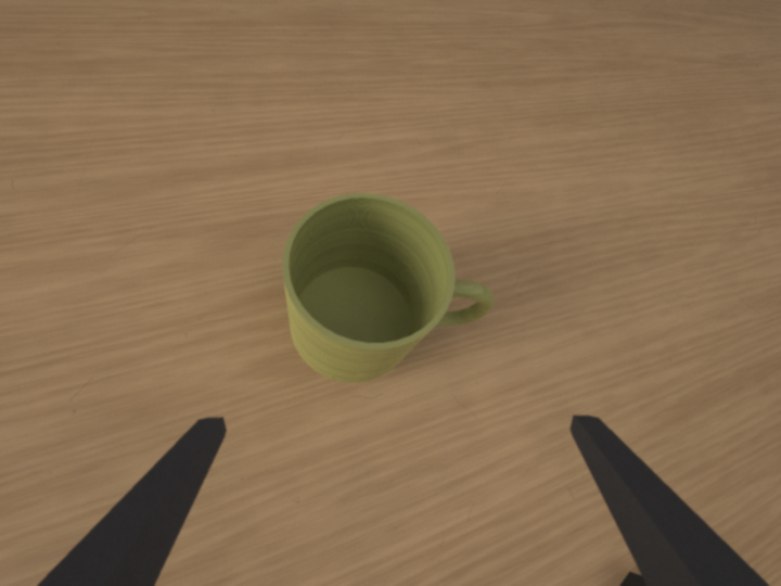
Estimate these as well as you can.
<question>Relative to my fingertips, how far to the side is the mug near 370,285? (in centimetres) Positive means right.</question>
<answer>-1.8</answer>
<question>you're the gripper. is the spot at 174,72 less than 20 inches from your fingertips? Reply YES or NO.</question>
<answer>YES</answer>
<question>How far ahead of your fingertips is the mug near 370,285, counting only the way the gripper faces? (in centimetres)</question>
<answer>17.0</answer>
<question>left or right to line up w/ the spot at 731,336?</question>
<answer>right</answer>
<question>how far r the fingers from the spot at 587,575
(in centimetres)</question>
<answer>22.0</answer>
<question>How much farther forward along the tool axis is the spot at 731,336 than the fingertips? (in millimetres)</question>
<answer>205</answer>
